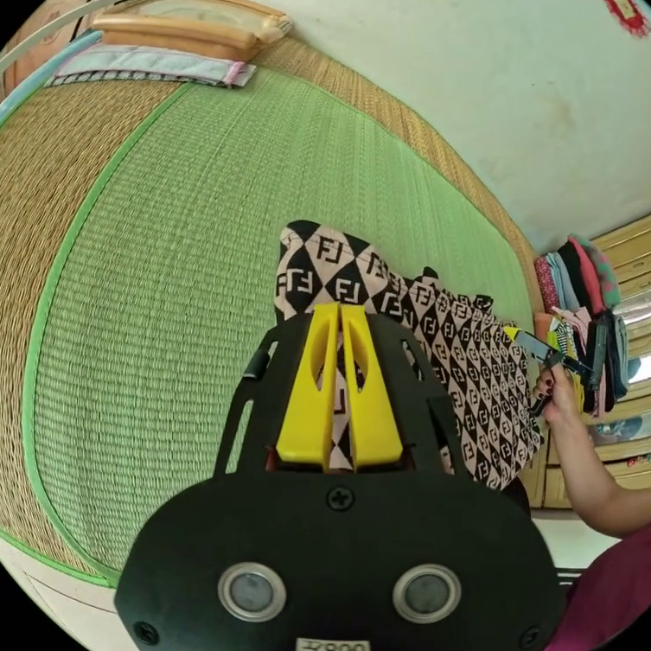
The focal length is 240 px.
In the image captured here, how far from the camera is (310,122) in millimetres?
350

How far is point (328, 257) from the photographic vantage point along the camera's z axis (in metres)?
0.248

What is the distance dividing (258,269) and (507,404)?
0.545 meters

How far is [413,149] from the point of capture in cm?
54.5

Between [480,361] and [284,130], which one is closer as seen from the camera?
[284,130]

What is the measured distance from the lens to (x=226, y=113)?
262 millimetres

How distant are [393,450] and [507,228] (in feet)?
4.447

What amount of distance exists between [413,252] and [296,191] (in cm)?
23.7

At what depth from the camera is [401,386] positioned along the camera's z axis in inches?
3.15

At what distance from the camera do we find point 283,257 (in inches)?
9.50

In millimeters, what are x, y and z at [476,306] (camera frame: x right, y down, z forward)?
(319, -38, 449)

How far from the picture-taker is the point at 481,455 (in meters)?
0.305

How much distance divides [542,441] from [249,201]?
0.828m

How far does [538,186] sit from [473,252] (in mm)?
923

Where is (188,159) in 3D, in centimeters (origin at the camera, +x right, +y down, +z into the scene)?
(-17.0, -19.7, 22.5)

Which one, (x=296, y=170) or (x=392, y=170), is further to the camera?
(x=392, y=170)

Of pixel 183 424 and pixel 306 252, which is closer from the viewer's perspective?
pixel 183 424

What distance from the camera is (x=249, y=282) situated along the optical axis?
0.798ft

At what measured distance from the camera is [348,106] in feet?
1.398

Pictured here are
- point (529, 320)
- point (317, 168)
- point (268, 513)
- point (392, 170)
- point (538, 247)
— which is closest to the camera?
point (268, 513)

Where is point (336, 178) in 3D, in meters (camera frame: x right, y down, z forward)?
(0.016, -0.237, 0.349)

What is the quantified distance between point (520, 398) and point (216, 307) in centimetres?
65.4

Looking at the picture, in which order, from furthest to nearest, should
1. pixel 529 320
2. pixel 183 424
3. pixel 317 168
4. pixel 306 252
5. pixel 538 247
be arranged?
pixel 538 247
pixel 529 320
pixel 317 168
pixel 306 252
pixel 183 424
